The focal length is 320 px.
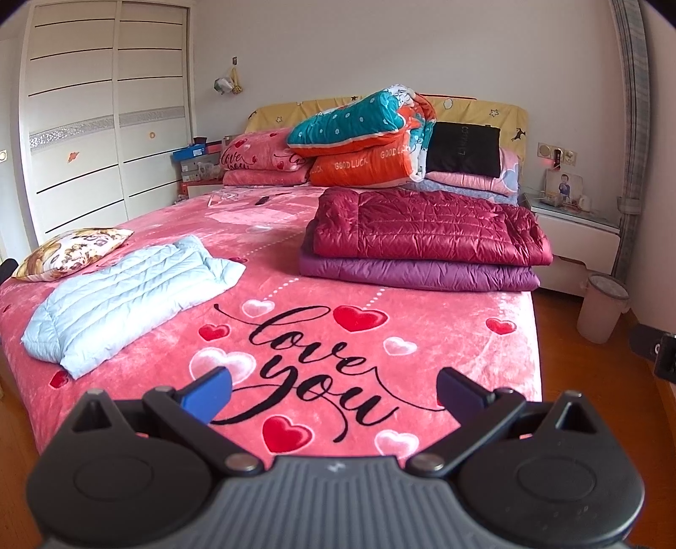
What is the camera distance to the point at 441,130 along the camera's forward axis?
1.35 meters

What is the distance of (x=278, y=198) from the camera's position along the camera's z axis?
1.33 metres

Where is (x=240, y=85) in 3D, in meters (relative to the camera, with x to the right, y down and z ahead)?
(-0.757, -1.673, 1.999)

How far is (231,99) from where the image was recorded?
2089 millimetres

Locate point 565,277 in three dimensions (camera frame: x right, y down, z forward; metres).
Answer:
(1.159, -0.102, 1.293)

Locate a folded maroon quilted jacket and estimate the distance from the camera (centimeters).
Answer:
[427,225], 56.7 centimeters

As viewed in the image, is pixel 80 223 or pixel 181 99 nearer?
pixel 80 223

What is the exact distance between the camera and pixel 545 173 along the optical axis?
56.04 inches

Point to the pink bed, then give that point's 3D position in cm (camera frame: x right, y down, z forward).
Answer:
(320, 320), at (-2.5, 3.8, 51.4)

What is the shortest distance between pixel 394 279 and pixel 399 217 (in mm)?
123

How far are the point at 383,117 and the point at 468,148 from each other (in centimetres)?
44.2

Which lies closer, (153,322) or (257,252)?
(153,322)

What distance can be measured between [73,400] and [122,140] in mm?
2379

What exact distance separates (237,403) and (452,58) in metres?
1.99

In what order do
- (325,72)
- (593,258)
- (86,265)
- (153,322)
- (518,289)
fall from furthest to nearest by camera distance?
(325,72) → (593,258) → (86,265) → (518,289) → (153,322)

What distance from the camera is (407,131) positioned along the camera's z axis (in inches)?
49.59

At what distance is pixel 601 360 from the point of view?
3.155ft

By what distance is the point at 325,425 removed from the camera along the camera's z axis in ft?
1.09

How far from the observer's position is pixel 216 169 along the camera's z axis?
2124mm

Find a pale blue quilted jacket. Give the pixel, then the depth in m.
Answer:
(123, 295), 0.433 m

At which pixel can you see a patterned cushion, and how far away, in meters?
(71, 253), 0.644 meters
